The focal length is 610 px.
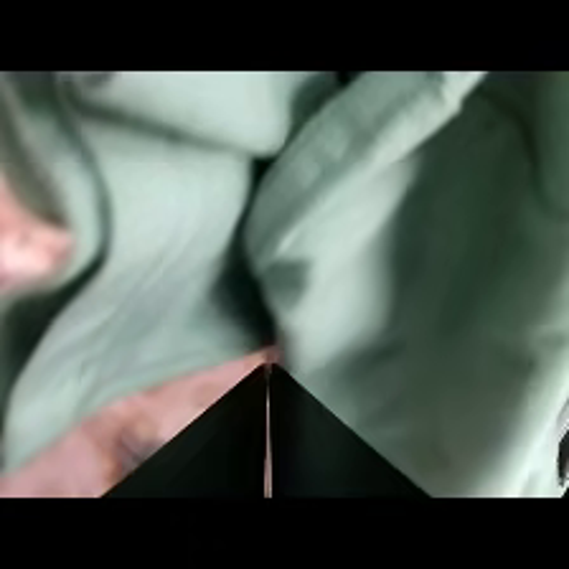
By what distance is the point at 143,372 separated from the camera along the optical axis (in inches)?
6.07

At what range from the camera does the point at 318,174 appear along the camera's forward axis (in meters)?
0.157

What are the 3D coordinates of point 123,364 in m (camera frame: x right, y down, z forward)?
(-0.035, 0.017, 0.149)

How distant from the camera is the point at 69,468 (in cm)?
11.8

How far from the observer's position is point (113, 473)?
0.144m

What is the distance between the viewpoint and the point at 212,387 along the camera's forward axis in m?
0.171

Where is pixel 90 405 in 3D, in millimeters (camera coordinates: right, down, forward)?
(-39, 25, 135)

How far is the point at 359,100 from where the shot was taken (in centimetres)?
15.6

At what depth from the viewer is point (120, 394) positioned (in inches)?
5.75

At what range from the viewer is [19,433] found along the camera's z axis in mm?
119

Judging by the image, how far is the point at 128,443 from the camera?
15.2 centimetres
